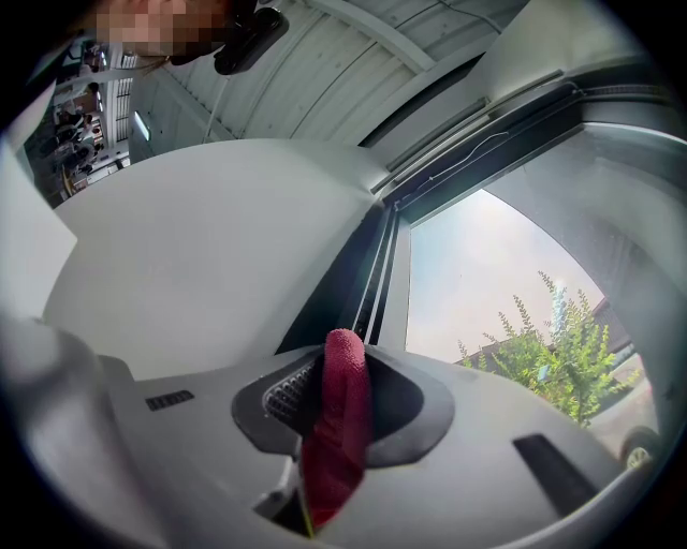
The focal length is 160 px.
Input: So which is further, the surface at (430, 199) or the surface at (212, 270)?
Output: surface at (430, 199)
Input: So which is further, the surface at (281, 152) or the surface at (263, 219)?
Output: surface at (281, 152)
Input: So which is further, the surface at (404, 203) or the surface at (282, 264)?
Output: surface at (404, 203)
Input: Judge whether the surface at (375, 292) lies more than 10 inches away from the camera.
Output: Nope
Input: How far is the surface at (375, 292) away from the surface at (263, 219) in inches? Number only.
Output: 6.1
